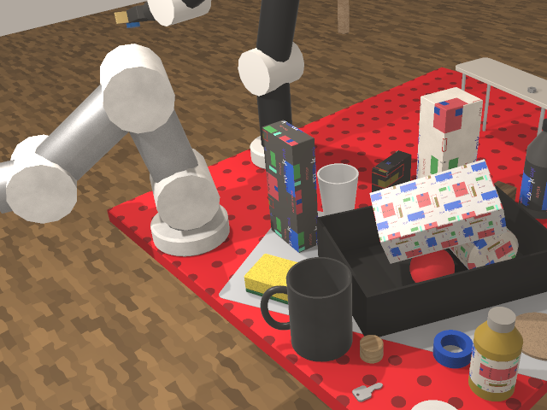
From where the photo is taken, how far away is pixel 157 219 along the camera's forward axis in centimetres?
107.4

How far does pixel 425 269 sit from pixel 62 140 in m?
0.55

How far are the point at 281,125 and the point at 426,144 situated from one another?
0.815 feet

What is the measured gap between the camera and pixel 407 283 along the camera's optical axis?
931 mm

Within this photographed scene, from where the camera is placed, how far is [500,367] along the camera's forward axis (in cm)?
71.1

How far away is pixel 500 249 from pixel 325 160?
1.540ft

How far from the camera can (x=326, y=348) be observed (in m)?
0.80

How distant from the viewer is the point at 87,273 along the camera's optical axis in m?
2.16

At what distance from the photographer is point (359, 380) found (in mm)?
786

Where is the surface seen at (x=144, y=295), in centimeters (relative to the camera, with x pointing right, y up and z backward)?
(-41.3, -29.1, -203.5)

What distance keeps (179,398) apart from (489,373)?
3.653ft

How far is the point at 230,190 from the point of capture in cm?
120.4

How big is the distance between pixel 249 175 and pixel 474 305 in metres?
0.54

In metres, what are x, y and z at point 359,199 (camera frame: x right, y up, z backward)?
(0.156, 0.010, -1.144)

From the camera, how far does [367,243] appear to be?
101.7cm

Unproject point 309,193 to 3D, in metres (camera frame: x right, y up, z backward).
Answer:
(0.056, 0.018, -0.975)

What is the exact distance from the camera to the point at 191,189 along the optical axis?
982 millimetres
